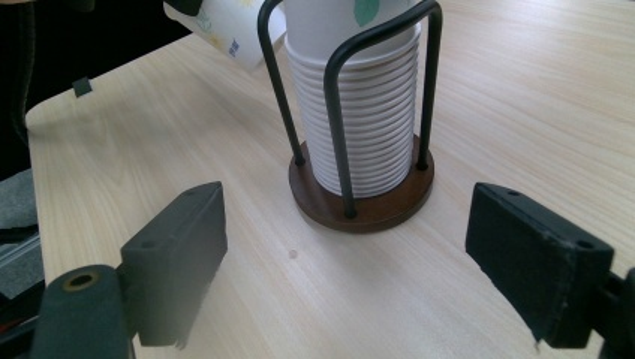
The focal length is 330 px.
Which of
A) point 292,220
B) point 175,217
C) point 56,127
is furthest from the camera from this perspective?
point 56,127

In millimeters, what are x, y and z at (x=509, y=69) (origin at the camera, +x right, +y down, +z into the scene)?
(182, -103, 305)

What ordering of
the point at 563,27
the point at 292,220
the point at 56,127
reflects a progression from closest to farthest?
1. the point at 292,220
2. the point at 563,27
3. the point at 56,127

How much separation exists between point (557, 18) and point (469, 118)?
197 millimetres

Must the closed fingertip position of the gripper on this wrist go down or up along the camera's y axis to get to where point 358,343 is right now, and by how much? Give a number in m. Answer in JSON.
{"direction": "down", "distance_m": 0.082}

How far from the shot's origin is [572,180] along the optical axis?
0.714 ft

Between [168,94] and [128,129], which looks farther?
[168,94]

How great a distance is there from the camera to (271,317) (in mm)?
192

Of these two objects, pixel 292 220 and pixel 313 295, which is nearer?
pixel 313 295

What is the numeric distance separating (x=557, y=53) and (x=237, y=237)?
0.34 meters

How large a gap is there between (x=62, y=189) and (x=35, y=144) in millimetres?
109

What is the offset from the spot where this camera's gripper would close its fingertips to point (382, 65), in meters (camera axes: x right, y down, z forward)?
(0.023, -0.061, 0.043)

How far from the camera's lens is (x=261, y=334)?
0.611 feet

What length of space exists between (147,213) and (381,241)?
0.19m

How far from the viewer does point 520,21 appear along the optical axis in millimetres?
357

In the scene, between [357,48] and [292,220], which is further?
[292,220]

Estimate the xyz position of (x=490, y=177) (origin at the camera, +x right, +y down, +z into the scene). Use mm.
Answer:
(123, -1, 230)

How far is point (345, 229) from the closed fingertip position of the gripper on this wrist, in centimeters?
10.6

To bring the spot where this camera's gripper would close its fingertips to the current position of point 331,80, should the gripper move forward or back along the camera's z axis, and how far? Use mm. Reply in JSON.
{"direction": "forward", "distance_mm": 24}

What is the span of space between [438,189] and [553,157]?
8.7cm

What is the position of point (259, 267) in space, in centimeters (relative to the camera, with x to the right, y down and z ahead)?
(-3.8, 5.8, 21.5)

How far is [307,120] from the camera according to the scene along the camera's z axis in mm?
193

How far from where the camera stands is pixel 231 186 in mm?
266

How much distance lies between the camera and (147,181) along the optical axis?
0.29 metres

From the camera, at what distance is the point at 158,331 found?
0.216 feet

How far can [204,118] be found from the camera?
1.098 ft

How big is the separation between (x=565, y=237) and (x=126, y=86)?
0.47m
